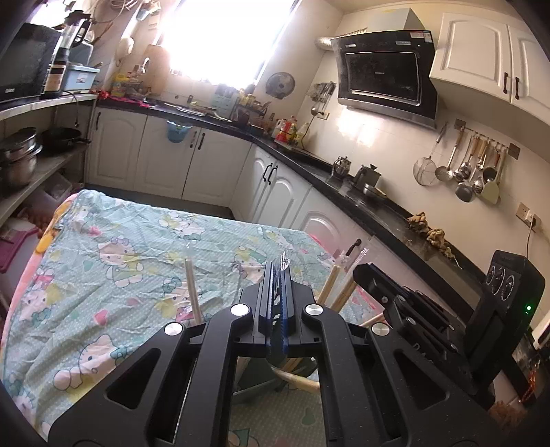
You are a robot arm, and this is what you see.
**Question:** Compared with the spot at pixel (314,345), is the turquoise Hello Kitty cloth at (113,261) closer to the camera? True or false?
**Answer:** false

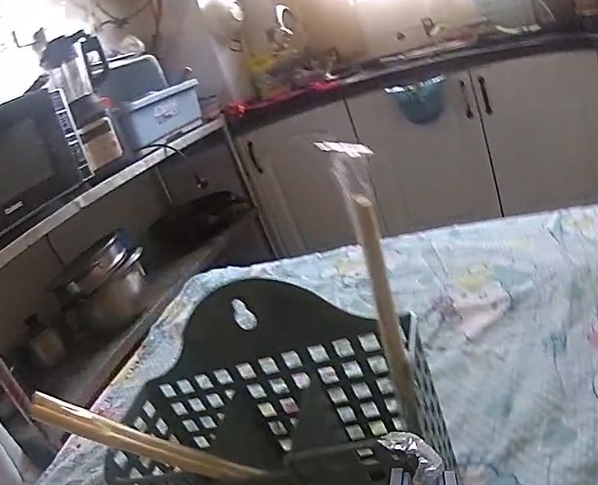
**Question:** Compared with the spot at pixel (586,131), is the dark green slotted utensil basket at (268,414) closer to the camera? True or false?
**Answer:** true

